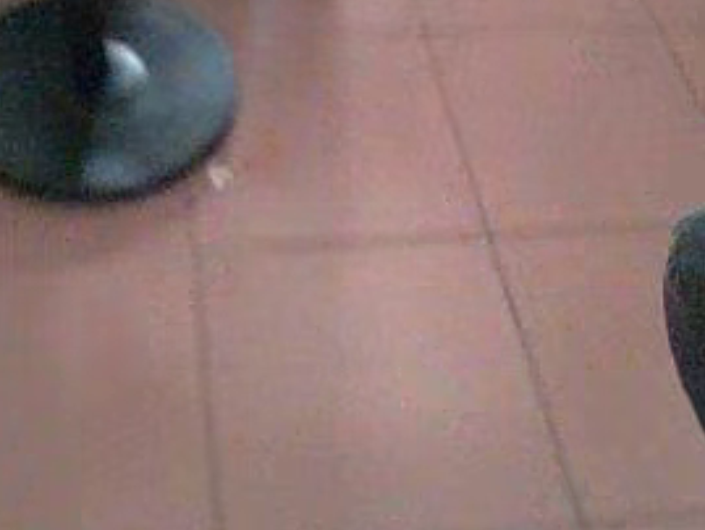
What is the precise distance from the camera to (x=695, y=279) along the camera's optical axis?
0.329ft

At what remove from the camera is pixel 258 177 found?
3.229 feet

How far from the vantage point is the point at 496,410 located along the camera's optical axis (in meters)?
0.898

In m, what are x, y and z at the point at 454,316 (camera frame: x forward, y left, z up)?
(0.936, -0.085, -0.042)

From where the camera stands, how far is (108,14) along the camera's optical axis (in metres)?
1.041

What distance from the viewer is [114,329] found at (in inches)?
34.68

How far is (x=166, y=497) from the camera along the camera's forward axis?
2.699 ft

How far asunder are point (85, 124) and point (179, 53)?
0.125m

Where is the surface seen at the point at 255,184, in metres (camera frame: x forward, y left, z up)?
(0.978, 0.090, 0.073)

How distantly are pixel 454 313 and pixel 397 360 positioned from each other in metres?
0.070

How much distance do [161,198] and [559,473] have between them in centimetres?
40.7

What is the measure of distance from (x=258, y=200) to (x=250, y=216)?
19 millimetres

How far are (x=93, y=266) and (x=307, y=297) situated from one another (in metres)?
0.185

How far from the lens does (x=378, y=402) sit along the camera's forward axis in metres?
0.886

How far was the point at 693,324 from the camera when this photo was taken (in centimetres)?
10.1

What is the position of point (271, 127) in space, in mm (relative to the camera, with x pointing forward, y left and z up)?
(1019, 79, 132)

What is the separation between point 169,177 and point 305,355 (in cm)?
20.2

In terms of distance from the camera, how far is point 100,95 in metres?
0.974
